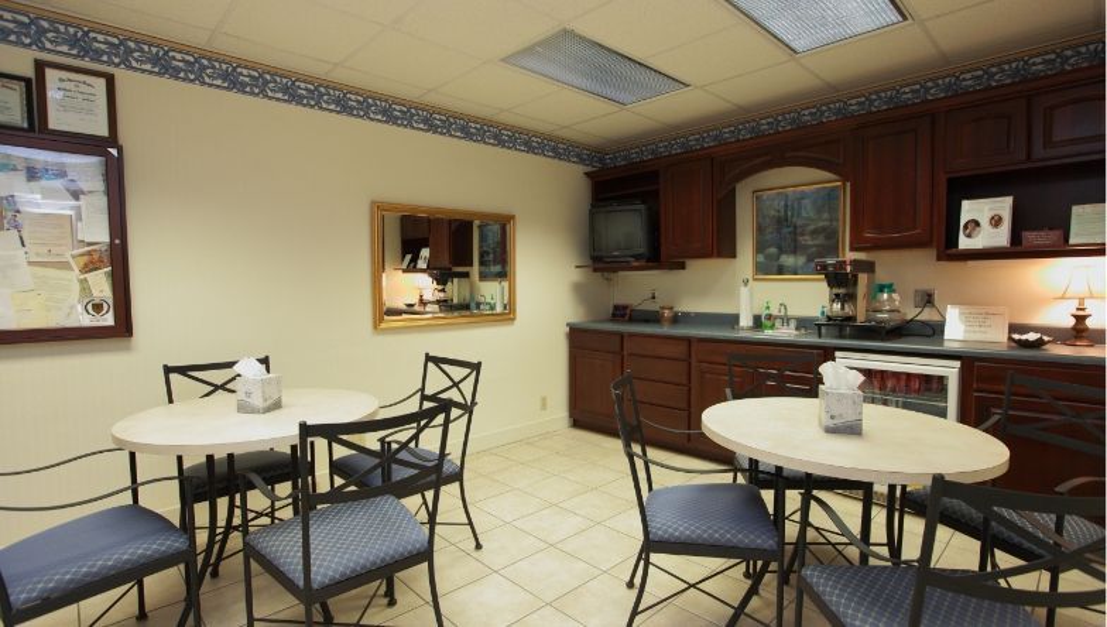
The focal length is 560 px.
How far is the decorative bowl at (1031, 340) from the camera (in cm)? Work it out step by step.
Opposite edges: (1010, 339), (1053, 339)
Physical size: about 22.3 cm
Apparent size = 1053 - 1010 = 43 px
Depth = focal length * physical size / apparent size = 560 * 22.3 / 43 = 290.4 cm
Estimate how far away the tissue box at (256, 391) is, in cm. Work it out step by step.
Opposite edges: (235, 393), (282, 393)
Physical size: about 19.1 cm
Apparent size = 282 - 235 = 47 px
Depth = focal length * physical size / apparent size = 560 * 19.1 / 47 = 227.6 cm
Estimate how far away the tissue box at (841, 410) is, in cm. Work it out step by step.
Opposite edges: (841, 388), (841, 434)
Physical size: about 15.9 cm
Apparent size = 434 - 388 = 46 px
Depth = focal length * physical size / apparent size = 560 * 15.9 / 46 = 193.6 cm
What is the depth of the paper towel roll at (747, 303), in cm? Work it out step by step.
Opposite edges: (746, 284), (746, 329)
Physical size: about 34.4 cm
Apparent size = 329 - 284 = 45 px
Depth = focal length * physical size / apparent size = 560 * 34.4 / 45 = 428.1 cm
